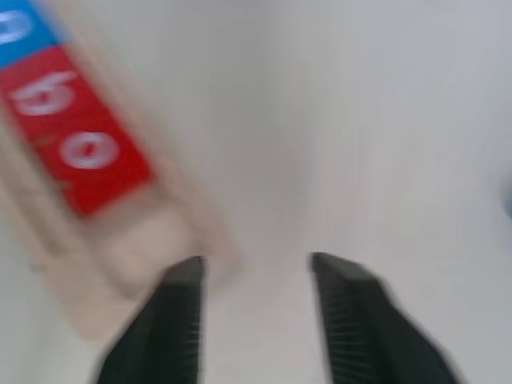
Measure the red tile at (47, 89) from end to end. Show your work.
True size ≈ 2.7 cm
Edge pixels: (8, 108), (81, 74)
Size in pixels = sqrt((81 - 8)^2 + (108 - 74)^2) = 81 px
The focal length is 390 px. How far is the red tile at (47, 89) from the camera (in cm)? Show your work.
Depth = focal length * true size / size in pixels = 390 * 2.7 / 81 = 13.0 cm
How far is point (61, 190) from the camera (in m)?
0.128
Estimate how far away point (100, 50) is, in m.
0.148
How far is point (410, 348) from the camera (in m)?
0.065
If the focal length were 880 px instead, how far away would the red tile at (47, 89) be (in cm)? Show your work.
Depth = focal length * true size / size in pixels = 880 * 2.7 / 81 = 29.3 cm
